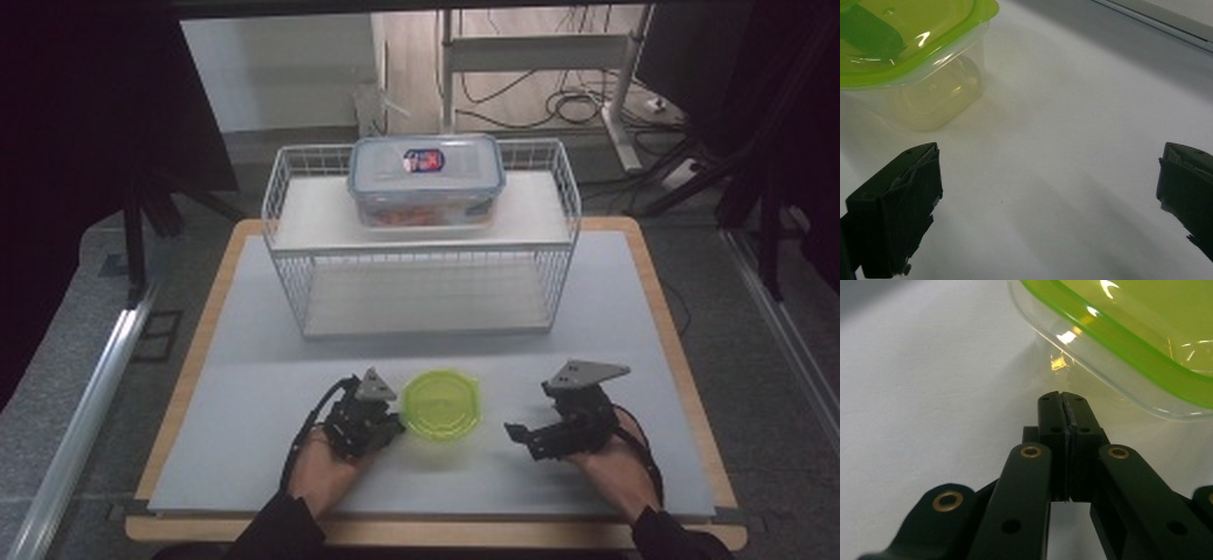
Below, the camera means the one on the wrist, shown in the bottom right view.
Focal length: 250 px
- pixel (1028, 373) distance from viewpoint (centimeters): 12.3
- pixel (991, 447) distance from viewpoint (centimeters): 10.9
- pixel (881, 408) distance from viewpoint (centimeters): 11.2
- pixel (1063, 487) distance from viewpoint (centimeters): 8.4
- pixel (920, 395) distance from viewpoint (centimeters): 11.6
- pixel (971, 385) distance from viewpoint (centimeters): 11.9
